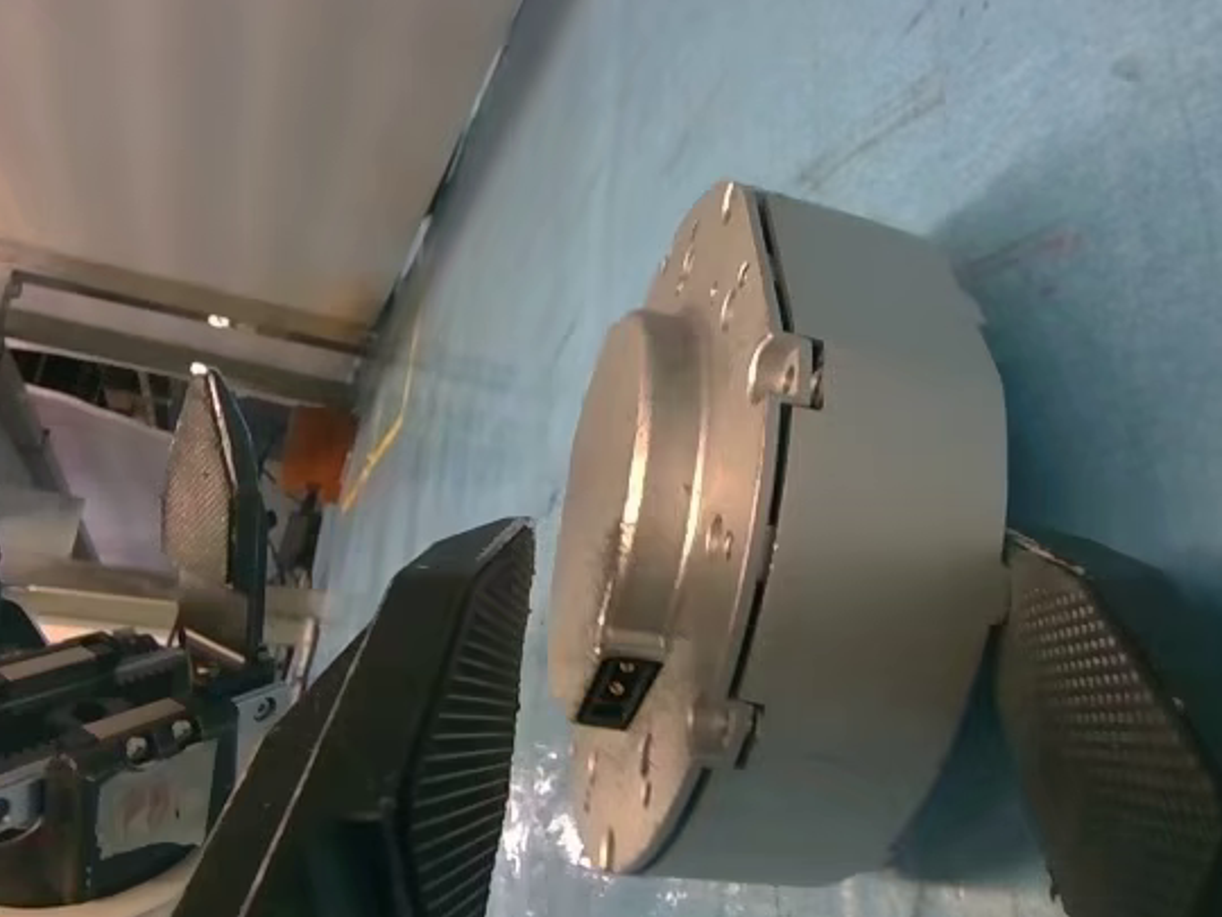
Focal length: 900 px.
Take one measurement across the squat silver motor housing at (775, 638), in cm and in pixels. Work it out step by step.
Physical span ≈ 8.6 cm
Opposite edges: (759, 882), (806, 204)
Span in pixels = √((806 - 759)² + (882 - 204)²) = 680 px
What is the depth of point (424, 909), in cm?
6.6
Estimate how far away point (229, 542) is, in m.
0.200
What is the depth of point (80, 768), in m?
0.175
